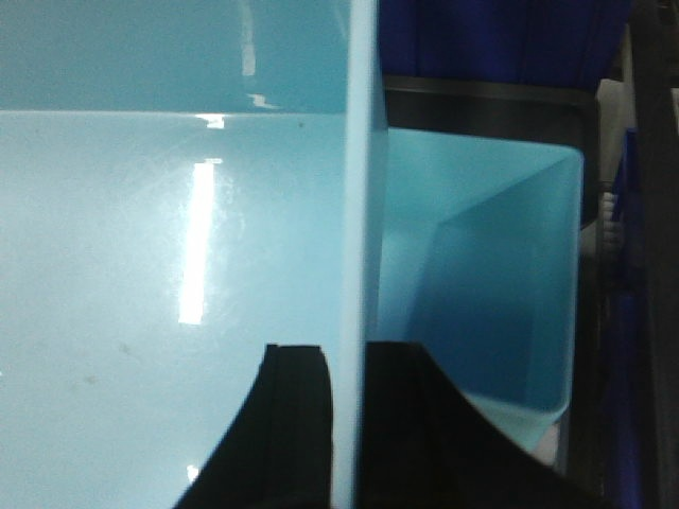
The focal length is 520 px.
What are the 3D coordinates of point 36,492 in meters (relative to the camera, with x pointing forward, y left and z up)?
(0.194, 0.112, -0.094)

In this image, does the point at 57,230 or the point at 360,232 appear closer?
the point at 360,232

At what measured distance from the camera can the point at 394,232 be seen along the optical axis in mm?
515

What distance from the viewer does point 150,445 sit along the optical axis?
0.199 m

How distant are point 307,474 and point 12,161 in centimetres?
21.1

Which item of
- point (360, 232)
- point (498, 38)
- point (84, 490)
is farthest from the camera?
point (498, 38)

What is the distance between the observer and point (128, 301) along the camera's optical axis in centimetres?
20.6

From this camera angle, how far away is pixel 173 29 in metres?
0.196

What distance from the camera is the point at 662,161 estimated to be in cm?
46.5

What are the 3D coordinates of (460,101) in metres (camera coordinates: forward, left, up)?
(0.643, -0.147, 0.166)

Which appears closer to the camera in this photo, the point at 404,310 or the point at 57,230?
the point at 57,230

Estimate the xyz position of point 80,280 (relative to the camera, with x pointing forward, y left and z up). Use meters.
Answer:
(0.208, 0.102, -0.017)

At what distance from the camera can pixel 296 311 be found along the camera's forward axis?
0.205m

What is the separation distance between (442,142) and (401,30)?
0.248 meters

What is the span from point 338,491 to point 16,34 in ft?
0.698

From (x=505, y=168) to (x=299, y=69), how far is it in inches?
10.89

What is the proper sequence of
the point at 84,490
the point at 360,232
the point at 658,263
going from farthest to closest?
1. the point at 658,263
2. the point at 84,490
3. the point at 360,232

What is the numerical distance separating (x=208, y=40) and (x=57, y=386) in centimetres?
14.3

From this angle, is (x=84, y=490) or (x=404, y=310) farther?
(x=404, y=310)

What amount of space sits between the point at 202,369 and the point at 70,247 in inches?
2.84

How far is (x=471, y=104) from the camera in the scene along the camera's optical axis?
640 millimetres

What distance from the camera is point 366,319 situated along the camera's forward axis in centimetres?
10.0

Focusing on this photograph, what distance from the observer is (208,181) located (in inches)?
8.52
